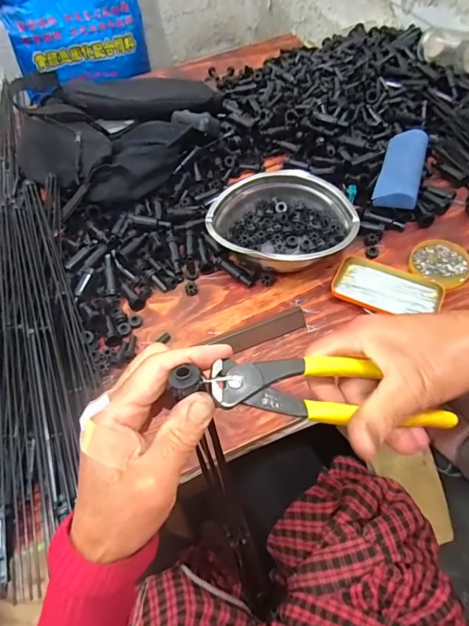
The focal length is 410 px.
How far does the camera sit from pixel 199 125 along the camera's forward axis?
732mm

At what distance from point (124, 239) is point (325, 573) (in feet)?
1.760

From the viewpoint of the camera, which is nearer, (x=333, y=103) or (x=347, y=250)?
(x=347, y=250)

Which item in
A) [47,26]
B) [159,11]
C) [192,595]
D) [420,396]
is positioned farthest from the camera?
[159,11]

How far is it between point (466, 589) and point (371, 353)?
3.862 feet

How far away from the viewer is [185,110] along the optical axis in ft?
2.562

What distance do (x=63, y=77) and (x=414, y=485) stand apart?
5.784 ft

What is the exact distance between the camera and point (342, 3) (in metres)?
1.252

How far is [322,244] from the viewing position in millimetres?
634

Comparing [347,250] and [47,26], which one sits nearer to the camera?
[347,250]

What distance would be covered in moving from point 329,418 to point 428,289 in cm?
41.0

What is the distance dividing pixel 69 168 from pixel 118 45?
3.764 ft

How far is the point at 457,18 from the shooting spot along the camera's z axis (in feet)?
2.924

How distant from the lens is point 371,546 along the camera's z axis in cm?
49.8

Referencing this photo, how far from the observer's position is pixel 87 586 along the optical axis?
221 mm

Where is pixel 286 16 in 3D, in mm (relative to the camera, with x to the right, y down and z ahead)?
(200, -1136, 1576)

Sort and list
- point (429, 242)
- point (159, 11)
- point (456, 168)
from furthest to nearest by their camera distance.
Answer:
point (159, 11), point (456, 168), point (429, 242)

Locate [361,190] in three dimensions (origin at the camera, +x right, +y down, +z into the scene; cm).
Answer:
(21.1, -20.3, 68.3)

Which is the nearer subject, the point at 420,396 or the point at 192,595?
the point at 420,396

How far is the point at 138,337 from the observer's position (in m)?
0.576

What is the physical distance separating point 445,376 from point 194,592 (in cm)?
46.3

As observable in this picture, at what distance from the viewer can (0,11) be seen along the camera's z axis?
1353 mm

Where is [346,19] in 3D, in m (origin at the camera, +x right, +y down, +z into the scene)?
(0.345, -0.899, 1.263)
